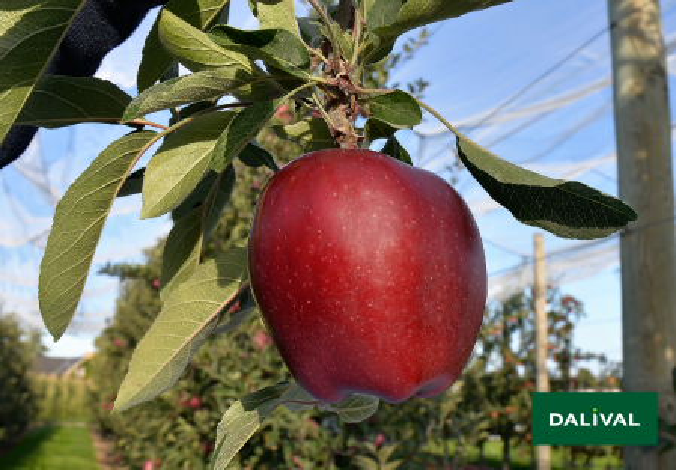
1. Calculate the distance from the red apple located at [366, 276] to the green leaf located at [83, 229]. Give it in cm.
~10.0 cm
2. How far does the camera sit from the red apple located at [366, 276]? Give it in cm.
~28.1 cm
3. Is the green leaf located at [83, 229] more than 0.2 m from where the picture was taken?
Yep
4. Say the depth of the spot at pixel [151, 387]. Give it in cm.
~29.5 cm
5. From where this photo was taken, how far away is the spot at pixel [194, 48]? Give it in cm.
~28.2 cm
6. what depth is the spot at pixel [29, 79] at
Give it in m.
~0.281 m
